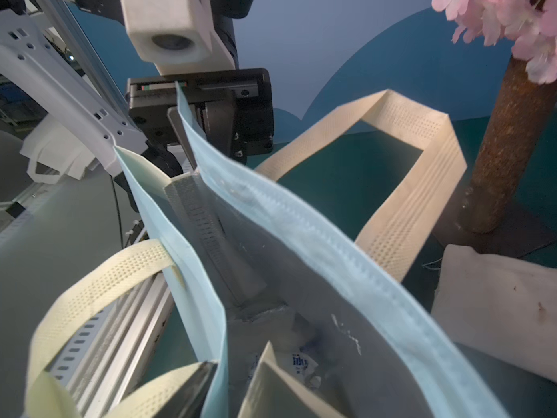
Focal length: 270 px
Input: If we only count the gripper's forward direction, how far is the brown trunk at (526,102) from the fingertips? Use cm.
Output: 22.5 cm
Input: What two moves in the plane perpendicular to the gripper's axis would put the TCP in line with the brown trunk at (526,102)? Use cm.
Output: 21.0 cm right and 7.0 cm up
